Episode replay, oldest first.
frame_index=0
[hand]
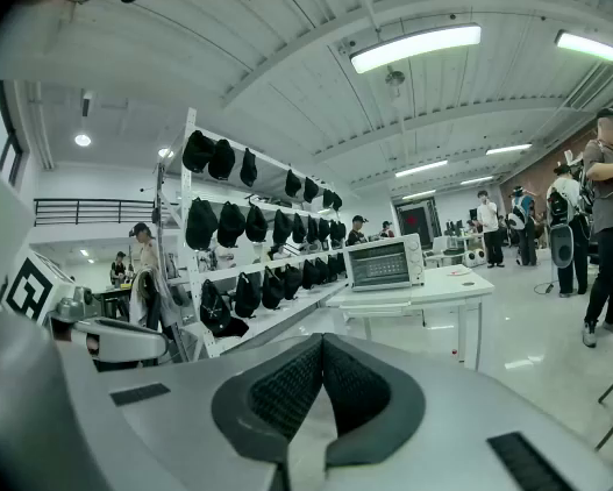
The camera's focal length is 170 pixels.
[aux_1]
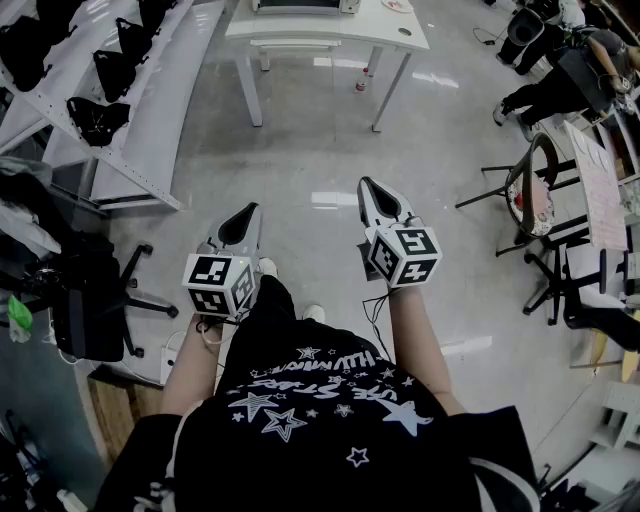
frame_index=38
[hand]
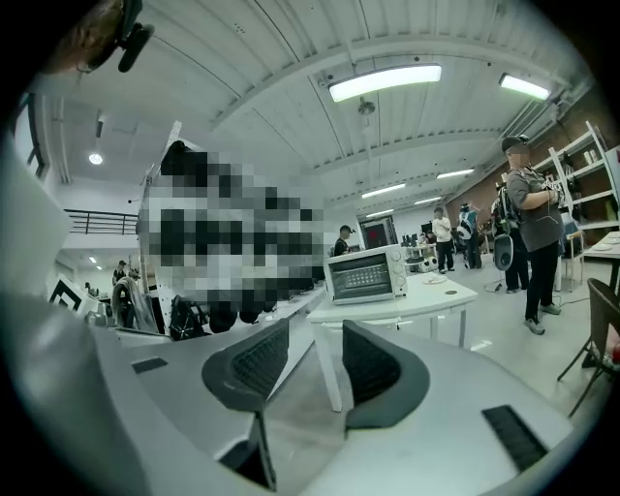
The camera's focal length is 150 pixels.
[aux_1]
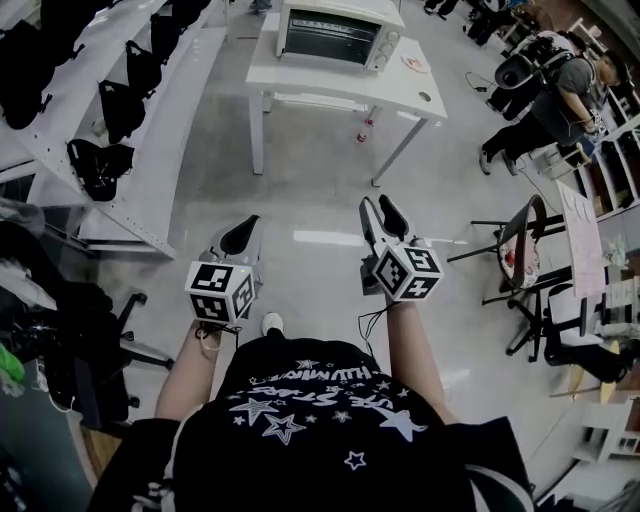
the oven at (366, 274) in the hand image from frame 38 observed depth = 0.74 m
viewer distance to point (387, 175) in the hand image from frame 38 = 3.44 m
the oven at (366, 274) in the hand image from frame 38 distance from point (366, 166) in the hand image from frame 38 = 3.14 m
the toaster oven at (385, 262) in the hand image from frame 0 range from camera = 0.88 m
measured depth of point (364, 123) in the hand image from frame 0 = 2.35 m
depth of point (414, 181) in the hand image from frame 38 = 3.65 m
